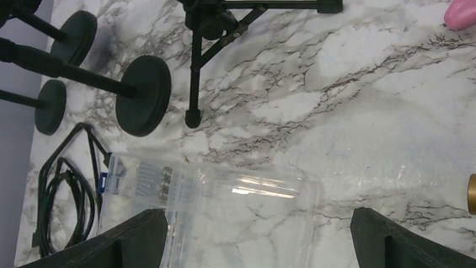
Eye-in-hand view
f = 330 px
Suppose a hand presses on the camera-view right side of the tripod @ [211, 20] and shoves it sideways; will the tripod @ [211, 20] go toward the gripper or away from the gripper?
away from the gripper
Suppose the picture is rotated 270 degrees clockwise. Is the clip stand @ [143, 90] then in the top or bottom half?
bottom
